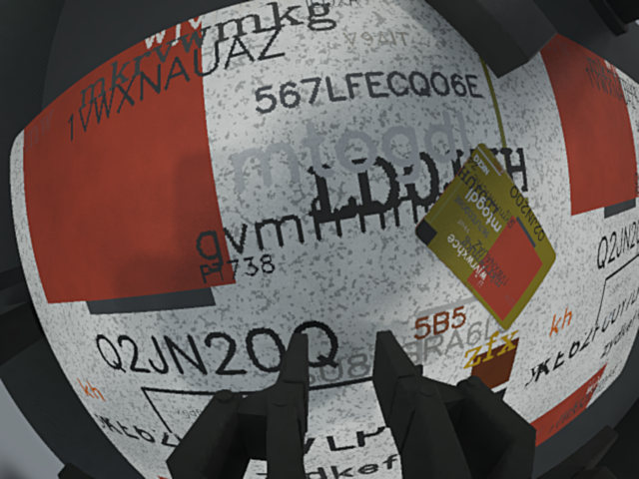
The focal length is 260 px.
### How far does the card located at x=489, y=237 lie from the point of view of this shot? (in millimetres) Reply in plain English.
Roughly 99 millimeters.

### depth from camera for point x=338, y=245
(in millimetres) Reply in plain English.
98 millimeters or so.

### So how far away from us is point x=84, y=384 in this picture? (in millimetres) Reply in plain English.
Close to 112 millimeters.

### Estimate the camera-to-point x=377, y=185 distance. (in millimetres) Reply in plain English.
Roughly 95 millimeters.

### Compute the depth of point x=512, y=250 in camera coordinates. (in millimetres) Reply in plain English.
That's 100 millimeters.

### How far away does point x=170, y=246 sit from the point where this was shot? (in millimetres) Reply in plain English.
97 millimeters or so.

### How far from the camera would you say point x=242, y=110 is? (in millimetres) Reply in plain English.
Approximately 88 millimeters.

